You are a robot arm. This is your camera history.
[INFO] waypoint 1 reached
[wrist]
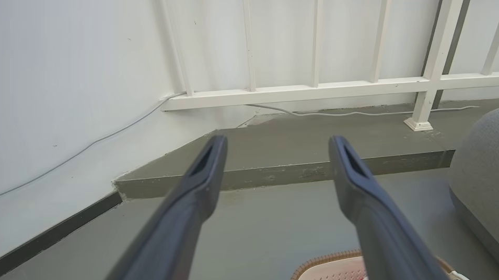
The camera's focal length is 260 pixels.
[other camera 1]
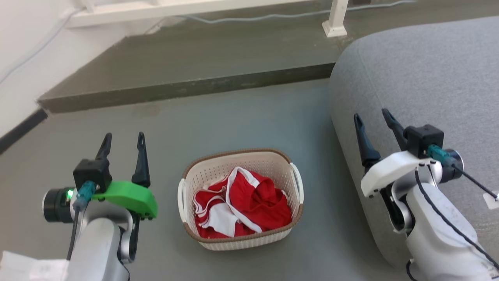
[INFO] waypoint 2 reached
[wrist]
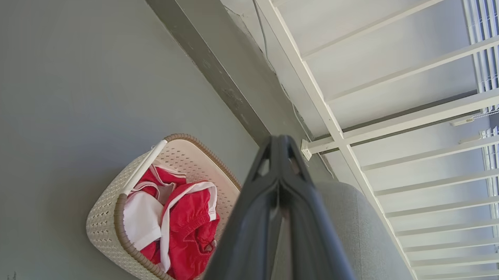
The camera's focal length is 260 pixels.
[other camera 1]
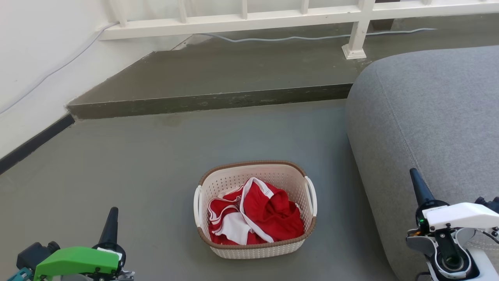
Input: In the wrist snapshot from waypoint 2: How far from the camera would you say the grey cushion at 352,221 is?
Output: 64.0cm
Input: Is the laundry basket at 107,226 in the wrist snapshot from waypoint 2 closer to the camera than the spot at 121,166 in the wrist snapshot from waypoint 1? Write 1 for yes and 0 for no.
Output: 1
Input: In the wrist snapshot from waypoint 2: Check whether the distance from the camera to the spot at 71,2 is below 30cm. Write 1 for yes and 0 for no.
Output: 0
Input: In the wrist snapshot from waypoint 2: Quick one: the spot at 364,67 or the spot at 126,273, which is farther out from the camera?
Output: The spot at 364,67
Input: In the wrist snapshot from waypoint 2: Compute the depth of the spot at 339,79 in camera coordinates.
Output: 108.0cm
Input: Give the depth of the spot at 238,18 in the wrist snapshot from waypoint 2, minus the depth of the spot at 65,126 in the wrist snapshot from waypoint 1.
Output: 33.0cm
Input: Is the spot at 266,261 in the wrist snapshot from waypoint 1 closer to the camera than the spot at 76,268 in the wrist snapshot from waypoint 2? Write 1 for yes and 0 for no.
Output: 0
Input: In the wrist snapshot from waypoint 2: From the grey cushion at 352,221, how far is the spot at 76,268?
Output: 58.1cm
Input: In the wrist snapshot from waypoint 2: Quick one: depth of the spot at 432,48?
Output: 87.7cm
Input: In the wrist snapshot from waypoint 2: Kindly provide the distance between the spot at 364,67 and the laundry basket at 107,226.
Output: 102.6cm
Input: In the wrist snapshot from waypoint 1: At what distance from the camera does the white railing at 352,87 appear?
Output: 76.9cm
